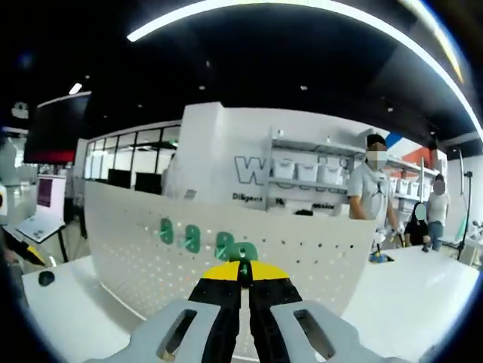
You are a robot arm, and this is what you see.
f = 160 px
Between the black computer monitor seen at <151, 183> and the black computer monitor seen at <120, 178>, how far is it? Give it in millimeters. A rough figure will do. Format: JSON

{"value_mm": 998}

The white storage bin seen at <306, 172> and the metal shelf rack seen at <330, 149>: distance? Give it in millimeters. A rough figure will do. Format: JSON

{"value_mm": 642}

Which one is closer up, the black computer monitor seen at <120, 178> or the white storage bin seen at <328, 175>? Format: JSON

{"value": "white storage bin"}

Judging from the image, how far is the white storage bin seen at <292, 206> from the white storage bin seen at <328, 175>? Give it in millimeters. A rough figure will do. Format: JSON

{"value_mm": 680}

